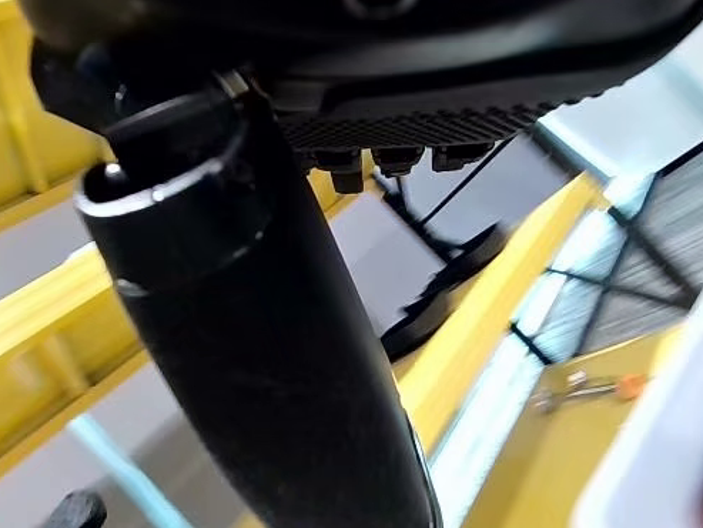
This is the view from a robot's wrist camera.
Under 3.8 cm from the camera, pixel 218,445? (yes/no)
No.

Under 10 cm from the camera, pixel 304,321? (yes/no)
Yes.

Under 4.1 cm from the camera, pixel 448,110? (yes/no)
No.

